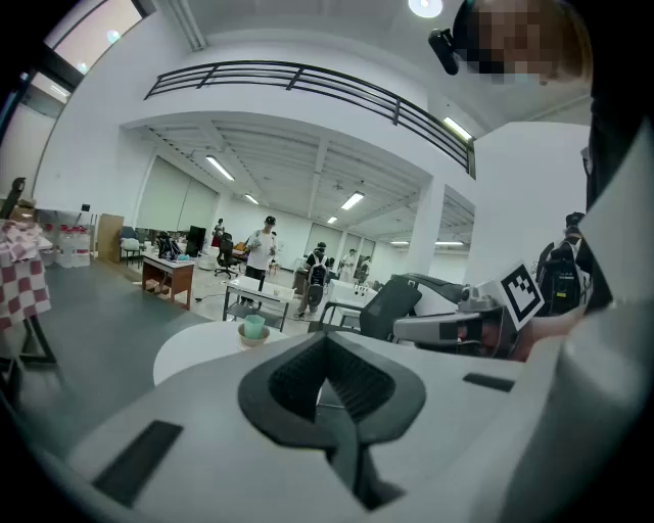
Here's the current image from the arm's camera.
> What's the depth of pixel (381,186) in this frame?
approximately 2.71 metres
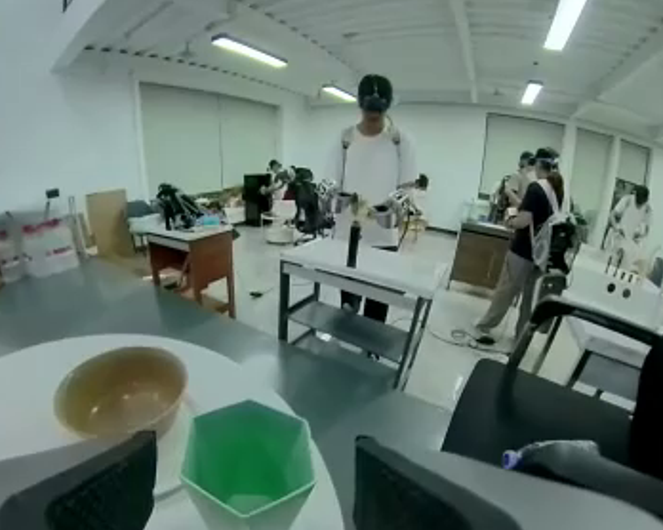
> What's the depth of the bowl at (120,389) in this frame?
approximately 0.22 metres
